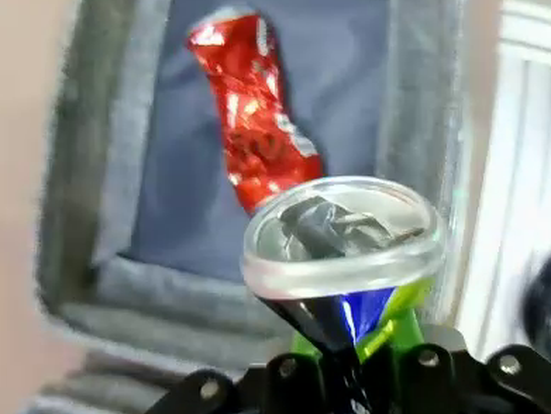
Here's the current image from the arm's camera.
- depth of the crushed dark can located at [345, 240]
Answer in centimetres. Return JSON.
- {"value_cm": 11.5}
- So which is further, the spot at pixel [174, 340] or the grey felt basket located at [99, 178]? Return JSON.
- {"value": "grey felt basket located at [99, 178]"}
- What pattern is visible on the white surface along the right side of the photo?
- The white surface shows a pattern of lines or stripes.
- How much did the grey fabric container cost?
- The price of the container cannot be determined from the photo.
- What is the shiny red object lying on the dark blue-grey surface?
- It is a crushed can.
